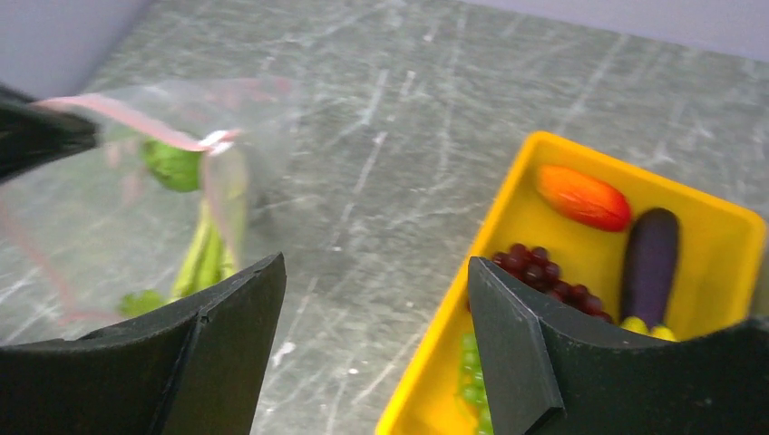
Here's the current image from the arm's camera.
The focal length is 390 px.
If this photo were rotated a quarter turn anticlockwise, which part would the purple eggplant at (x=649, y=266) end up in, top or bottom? top
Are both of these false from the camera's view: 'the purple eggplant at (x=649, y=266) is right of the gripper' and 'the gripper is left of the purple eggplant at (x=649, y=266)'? no
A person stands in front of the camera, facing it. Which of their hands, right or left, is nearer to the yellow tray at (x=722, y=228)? left
